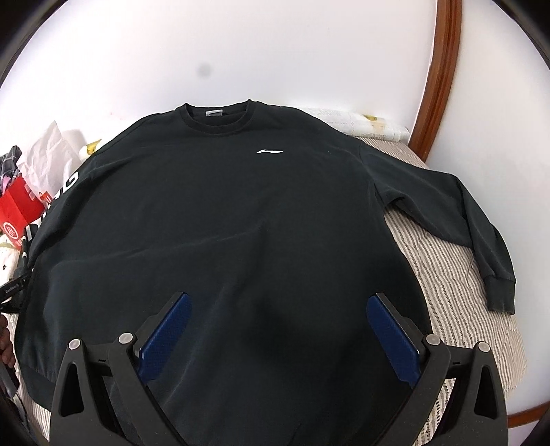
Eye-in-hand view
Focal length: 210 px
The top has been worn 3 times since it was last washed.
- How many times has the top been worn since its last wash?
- It has been worn 3 times since its last wash.
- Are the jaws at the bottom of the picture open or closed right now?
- Open
- Distance from the striped bed @ (447, 274) to the small white logo @ (270, 151) in cm? Use a full sentence.
- The straight-line distance between the small white logo @ (270, 151) and the striped bed @ (447, 274) is 33.6 cm.
- How far does the striped bed @ (447, 274) lie from the point of view of this shot in cm? Use a full sentence.
- The scene depth at the striped bed @ (447, 274) is 20.2 cm.
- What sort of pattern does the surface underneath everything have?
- Thin stripes
- Tell me the distance between the camera and the small white logo @ (270, 151). Report lengths in cm. Use a full sentence.
- The small white logo @ (270, 151) appears at a camera distance of 35.3 cm.
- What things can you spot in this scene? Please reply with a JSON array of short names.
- ["black long-sleeved top", "beige fabric surface", "two gripper fingers with blue pads", "red object", "crumpled white plastic", "brown wooden post", "white wall"]
